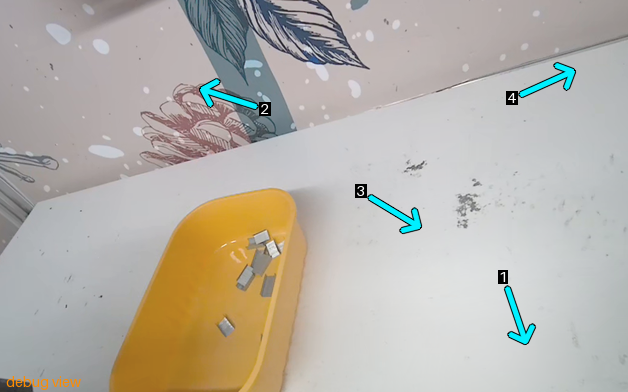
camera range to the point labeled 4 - 51.4 centimetres.
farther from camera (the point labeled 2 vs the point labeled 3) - The point labeled 2.
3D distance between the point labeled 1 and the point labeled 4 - 35.3 centimetres.
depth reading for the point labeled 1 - 32.2 centimetres.
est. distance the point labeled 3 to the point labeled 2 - 42.1 centimetres.
